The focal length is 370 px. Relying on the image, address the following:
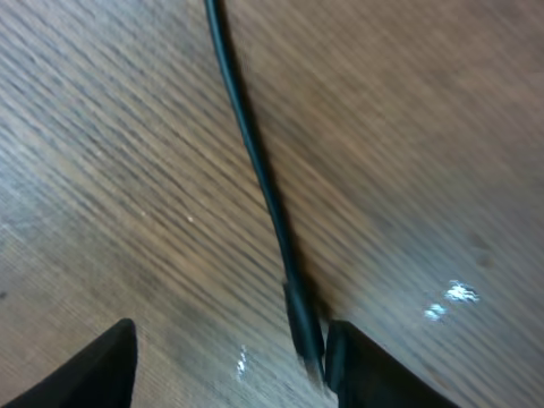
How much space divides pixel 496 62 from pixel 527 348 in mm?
75

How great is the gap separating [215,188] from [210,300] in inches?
1.30

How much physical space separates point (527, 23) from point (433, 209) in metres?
0.04

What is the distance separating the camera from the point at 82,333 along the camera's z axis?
0.11 m

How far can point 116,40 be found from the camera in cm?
8.4

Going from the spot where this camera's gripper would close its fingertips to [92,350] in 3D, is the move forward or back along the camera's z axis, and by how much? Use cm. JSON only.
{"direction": "back", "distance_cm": 2.4}

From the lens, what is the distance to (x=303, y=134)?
0.09 m

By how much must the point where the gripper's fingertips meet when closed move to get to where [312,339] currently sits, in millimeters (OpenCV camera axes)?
(21, 3, 10)

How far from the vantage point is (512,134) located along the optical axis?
8.9cm

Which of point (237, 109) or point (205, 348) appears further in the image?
point (205, 348)

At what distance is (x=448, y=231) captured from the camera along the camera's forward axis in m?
0.10

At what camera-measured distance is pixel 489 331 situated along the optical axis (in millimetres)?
104

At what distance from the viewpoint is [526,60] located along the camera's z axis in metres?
0.08

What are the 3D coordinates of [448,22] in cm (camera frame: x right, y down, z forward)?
(3.7, -3.9, 8.2)

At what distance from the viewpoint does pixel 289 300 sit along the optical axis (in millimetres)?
102

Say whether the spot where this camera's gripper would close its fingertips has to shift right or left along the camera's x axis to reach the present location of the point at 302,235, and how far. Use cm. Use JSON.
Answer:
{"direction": "right", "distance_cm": 1.7}

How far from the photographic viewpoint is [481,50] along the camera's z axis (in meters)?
0.08

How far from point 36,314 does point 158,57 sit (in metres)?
0.09

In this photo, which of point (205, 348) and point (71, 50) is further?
point (205, 348)

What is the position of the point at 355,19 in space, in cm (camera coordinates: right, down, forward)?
(1.8, -4.0, 8.2)

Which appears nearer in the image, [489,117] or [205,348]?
[489,117]

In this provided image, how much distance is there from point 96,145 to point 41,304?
0.179 ft

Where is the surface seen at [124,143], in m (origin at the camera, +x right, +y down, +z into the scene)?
(-0.038, -0.016, 0.091)

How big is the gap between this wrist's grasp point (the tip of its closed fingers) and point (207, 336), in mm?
16
